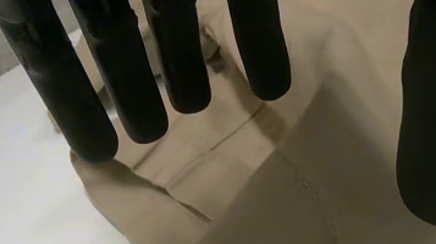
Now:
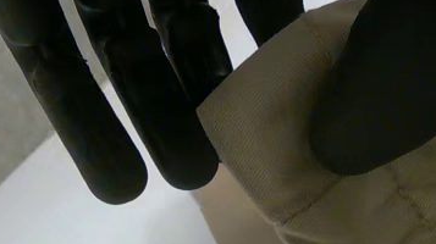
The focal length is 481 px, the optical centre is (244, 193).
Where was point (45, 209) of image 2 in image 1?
[9, 103]
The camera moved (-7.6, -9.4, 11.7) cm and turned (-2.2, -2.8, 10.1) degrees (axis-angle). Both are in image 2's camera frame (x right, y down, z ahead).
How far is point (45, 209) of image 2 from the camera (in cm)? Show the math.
Match in image 1: (9, 103)
Lens distortion: small
Without the rotation = (9, 103) rotated by (2.2, 2.8, -10.1) degrees = (23, 126)
Parallax in y = 126 − 209 = -83 px
Pixels from centre = 126 − 193 = -67 px
Depth = (focal length × move down − pixels from centre × move ahead) / parallax = (481 × (-9.4) − (-67) × 11.7) / (-83) = (-4521.4 − (-783.9)) / (-83) = -3737.5 / (-83) = 45.0 cm
